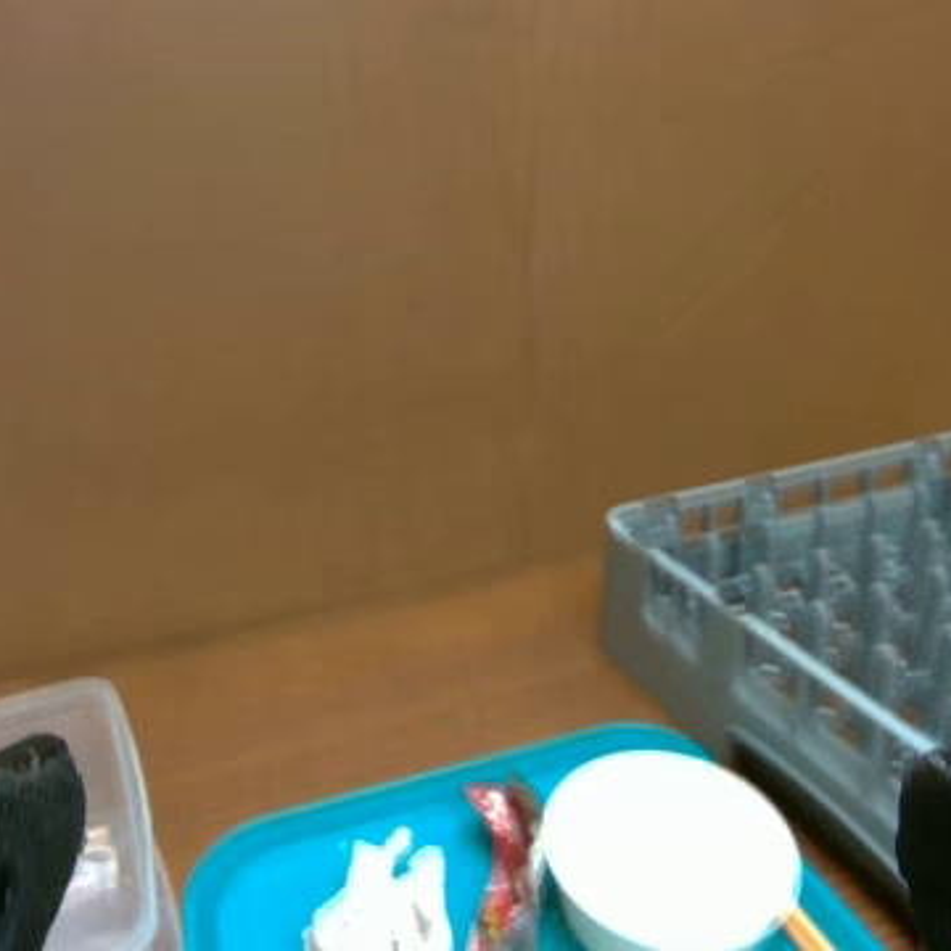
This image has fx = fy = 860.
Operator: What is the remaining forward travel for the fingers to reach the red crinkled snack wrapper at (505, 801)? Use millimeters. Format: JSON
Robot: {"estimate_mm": 263}
